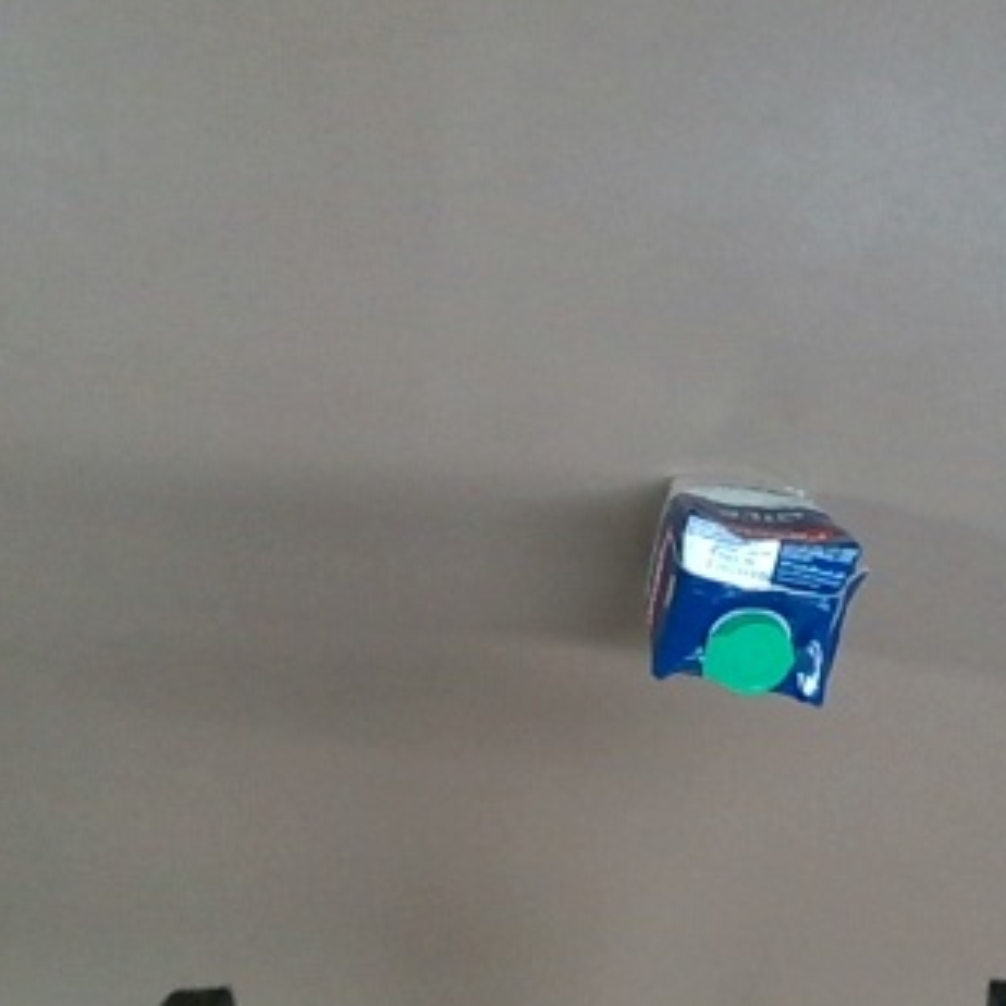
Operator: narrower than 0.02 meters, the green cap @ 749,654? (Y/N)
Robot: N
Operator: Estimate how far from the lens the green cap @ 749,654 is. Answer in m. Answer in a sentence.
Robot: The camera's distance to the green cap @ 749,654 comes out to 0.468 meters.
